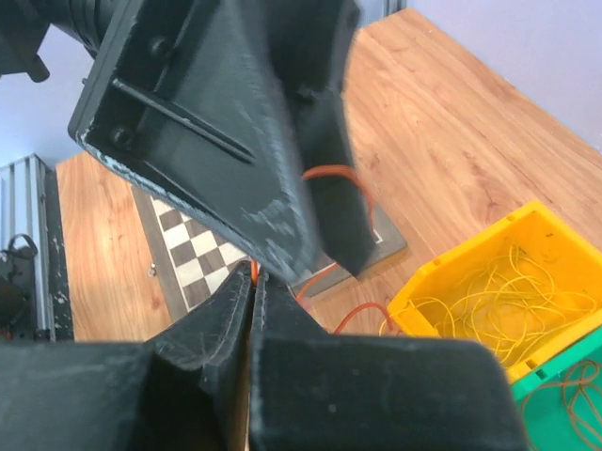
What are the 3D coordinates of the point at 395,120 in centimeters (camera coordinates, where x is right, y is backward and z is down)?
(13.9, -61.2, -15.6)

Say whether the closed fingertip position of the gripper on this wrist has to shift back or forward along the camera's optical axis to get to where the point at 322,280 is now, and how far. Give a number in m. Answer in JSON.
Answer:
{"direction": "forward", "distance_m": 0.319}

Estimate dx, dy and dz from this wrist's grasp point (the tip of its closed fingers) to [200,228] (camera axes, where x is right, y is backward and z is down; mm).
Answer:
(-116, -382, -13)

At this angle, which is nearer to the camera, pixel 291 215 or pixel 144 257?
pixel 291 215

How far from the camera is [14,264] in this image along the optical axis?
549mm

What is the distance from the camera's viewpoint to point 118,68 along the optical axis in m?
0.112

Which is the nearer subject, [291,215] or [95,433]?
[95,433]

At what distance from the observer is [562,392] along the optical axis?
0.396 m

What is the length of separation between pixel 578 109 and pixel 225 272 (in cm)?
48.8

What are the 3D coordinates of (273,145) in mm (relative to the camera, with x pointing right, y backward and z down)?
(-8, -110, -22)

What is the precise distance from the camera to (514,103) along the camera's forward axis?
59.6 centimetres

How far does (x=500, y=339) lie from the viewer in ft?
1.375

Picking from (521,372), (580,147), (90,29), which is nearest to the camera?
(90,29)

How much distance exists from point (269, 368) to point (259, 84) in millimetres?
90

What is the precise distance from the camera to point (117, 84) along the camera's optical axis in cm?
11.3

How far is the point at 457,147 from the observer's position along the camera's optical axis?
57.0 cm

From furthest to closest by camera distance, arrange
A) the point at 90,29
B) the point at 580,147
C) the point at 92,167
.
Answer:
the point at 92,167 → the point at 580,147 → the point at 90,29

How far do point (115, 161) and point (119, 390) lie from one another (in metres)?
0.105

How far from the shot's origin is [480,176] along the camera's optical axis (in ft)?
1.774

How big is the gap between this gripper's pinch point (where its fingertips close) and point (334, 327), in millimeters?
334

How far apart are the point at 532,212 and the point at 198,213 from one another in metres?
0.396

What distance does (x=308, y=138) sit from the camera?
0.171 meters

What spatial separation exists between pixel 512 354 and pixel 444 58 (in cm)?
47.3

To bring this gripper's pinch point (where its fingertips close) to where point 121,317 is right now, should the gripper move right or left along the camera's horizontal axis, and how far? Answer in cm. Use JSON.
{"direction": "left", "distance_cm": 21.5}

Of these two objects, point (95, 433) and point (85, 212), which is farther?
point (85, 212)

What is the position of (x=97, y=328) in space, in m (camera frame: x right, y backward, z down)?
(-0.264, -0.502, 0.133)

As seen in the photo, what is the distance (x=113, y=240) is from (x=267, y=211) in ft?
1.751
